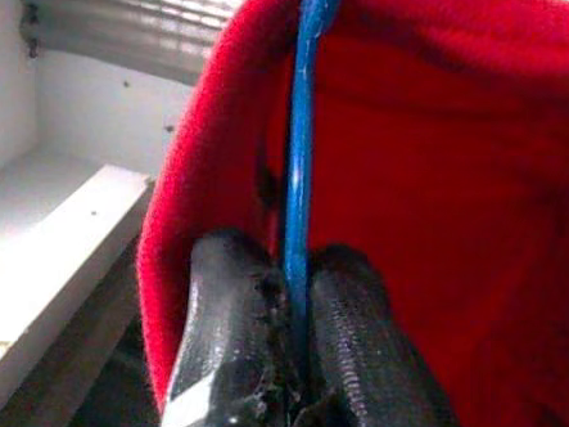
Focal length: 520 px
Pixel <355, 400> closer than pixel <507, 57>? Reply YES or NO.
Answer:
YES
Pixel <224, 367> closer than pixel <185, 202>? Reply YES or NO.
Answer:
YES
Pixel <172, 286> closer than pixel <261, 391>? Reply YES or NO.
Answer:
NO
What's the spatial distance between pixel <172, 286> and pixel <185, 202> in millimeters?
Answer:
about 16 mm
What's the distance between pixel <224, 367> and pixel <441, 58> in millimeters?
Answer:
about 72 mm
